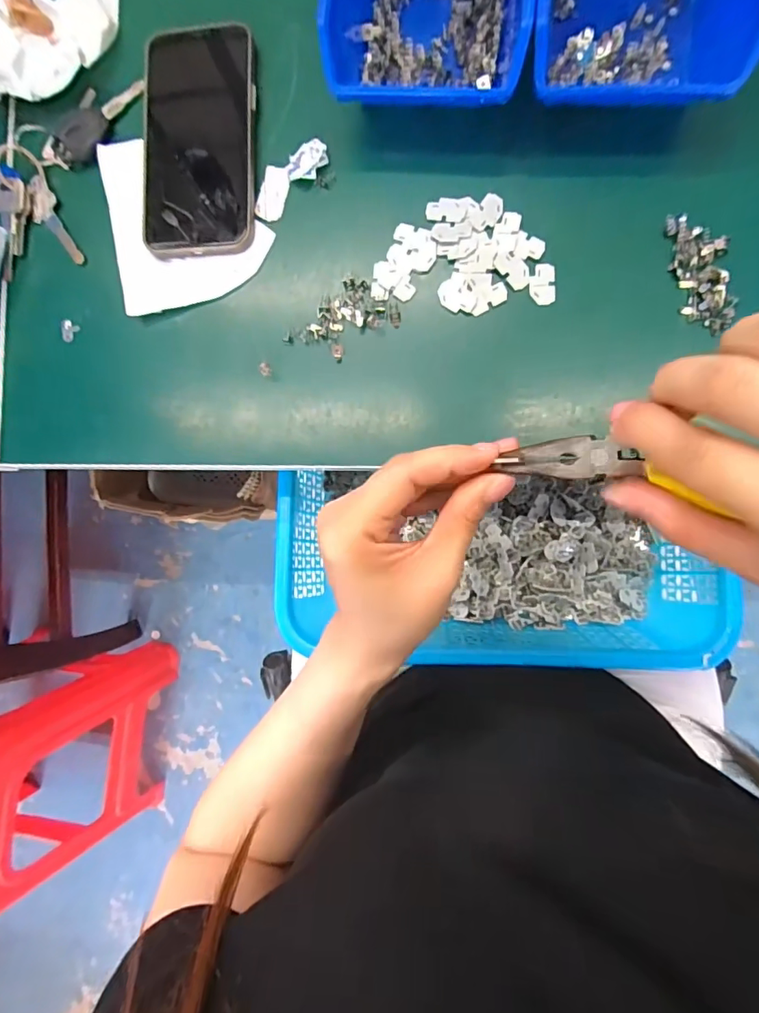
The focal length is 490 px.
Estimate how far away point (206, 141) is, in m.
0.338
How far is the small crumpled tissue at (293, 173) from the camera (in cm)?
34.0
